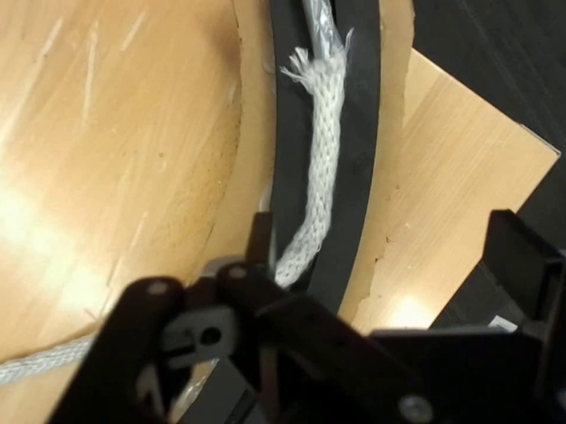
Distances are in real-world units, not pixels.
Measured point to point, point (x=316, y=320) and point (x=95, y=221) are 321 millimeters apart.
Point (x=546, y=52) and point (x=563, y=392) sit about 1360 millimeters from each other.
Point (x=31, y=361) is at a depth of 404 millimeters.
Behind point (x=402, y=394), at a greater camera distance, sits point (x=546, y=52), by 1076 millimeters.
